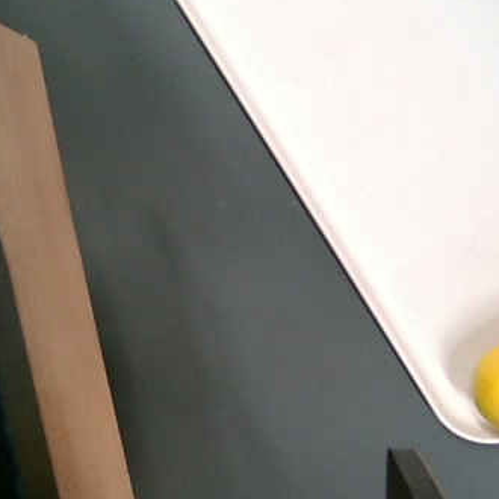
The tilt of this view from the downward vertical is 13°.
